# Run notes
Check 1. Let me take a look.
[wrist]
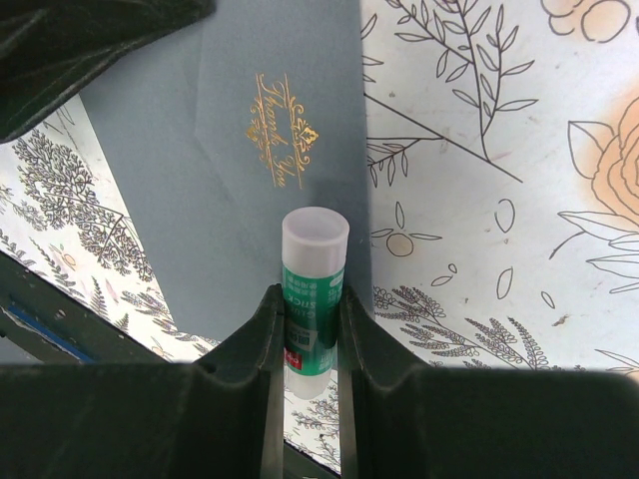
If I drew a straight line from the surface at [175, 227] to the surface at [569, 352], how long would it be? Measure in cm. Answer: 15.5 cm
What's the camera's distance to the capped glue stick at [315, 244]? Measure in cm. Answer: 10.7 cm
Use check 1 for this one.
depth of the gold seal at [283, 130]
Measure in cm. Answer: 12.1 cm
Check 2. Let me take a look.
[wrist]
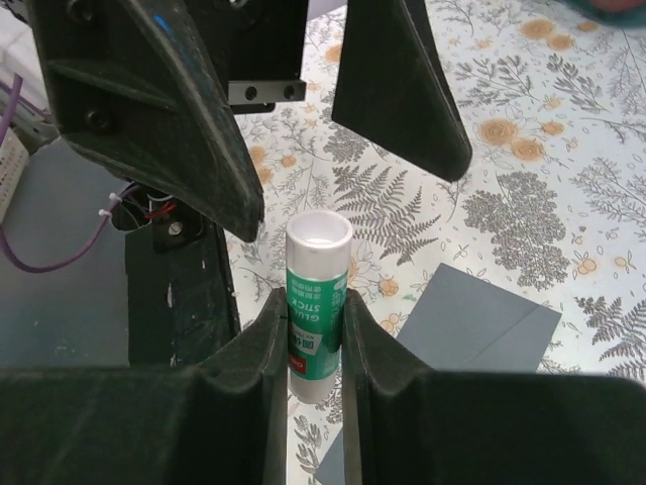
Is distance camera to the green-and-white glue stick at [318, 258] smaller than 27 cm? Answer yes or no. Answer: Yes
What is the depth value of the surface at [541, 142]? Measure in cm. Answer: 41.9 cm
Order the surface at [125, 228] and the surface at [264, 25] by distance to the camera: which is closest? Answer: The surface at [264, 25]
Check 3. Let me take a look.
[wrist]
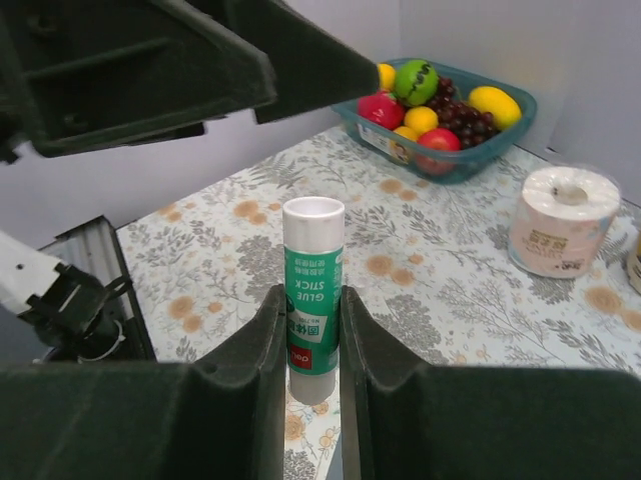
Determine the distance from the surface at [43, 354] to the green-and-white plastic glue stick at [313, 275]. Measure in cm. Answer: 62.8 cm
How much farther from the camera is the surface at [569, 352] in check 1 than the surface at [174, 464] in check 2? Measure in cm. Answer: 10.0 cm
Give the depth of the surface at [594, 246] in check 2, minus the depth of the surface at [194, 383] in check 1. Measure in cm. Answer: 31.7 cm
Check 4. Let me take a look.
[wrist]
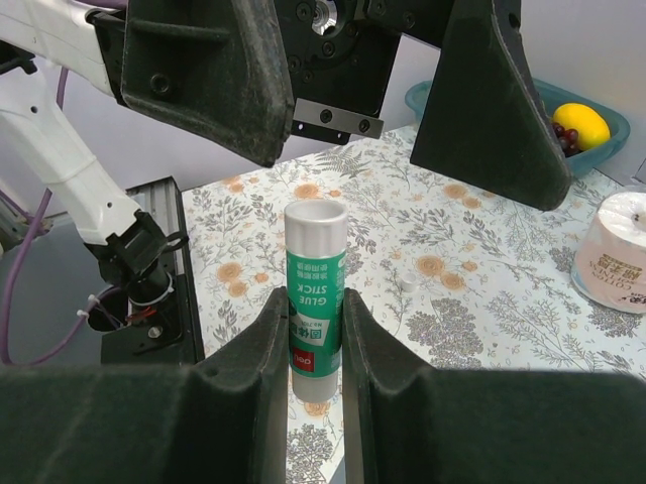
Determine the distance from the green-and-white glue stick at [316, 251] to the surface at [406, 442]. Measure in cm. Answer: 8.9 cm
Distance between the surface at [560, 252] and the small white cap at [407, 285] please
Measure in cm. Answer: 22.9 cm
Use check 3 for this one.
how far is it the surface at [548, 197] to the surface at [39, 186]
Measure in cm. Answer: 79.5 cm
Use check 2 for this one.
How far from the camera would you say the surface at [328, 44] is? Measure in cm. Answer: 61.2 cm
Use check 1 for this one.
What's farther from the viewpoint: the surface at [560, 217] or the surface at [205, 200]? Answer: The surface at [205, 200]
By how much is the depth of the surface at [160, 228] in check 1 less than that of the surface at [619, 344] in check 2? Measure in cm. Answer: 13.7 cm
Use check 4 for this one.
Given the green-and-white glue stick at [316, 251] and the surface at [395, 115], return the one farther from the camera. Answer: The surface at [395, 115]
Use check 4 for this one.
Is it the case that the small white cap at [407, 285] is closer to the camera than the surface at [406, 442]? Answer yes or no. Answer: No
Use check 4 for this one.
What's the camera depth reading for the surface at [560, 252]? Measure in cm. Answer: 56.2 cm
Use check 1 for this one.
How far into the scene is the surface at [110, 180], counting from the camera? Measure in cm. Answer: 16.7 cm
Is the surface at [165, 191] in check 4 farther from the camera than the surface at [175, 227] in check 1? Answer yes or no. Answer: Yes
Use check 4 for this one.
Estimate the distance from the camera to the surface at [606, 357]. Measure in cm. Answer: 44.7 cm
